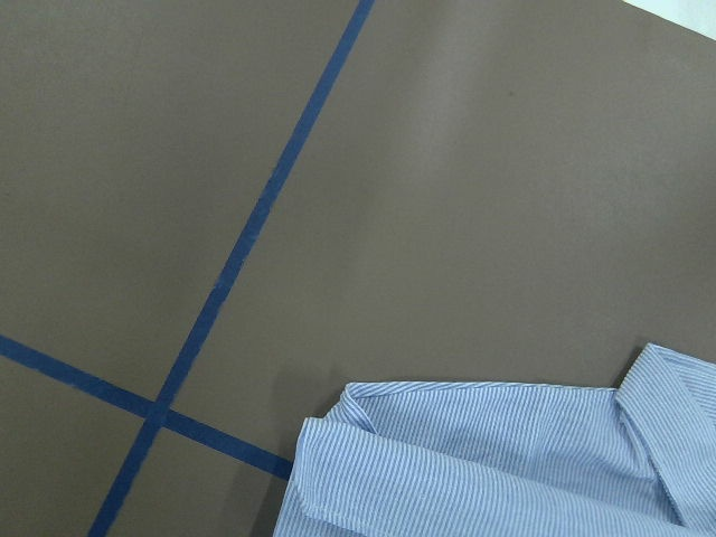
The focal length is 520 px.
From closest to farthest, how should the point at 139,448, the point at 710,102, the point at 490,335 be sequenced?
1. the point at 139,448
2. the point at 490,335
3. the point at 710,102

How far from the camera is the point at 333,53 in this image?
1.175ft

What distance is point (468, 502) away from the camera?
0.27 metres

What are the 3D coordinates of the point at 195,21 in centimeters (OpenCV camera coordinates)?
(-11.1, -17.0, 35.4)

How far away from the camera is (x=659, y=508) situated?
0.993 feet

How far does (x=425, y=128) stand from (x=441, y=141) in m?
0.01

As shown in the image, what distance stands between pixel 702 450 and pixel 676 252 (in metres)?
0.12

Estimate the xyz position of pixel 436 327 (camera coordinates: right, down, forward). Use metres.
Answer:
(0.048, 0.034, 0.317)

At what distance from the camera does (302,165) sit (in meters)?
0.34

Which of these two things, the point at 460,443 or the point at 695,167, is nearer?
the point at 460,443

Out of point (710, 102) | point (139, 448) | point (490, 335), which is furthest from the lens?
point (710, 102)

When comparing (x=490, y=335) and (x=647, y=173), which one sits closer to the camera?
(x=490, y=335)

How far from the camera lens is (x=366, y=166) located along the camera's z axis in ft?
1.11

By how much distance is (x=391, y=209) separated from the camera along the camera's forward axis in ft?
1.09

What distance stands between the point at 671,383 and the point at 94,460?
13.38 inches

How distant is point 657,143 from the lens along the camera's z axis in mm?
364

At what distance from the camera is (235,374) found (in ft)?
0.98

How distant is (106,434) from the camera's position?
0.934ft

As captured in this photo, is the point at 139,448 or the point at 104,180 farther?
the point at 104,180

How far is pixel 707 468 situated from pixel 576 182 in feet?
0.63

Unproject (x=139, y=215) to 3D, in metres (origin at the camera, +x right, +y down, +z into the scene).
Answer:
(-0.133, -0.034, 0.317)

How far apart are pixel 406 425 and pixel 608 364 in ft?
0.43

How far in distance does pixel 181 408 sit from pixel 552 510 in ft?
0.68
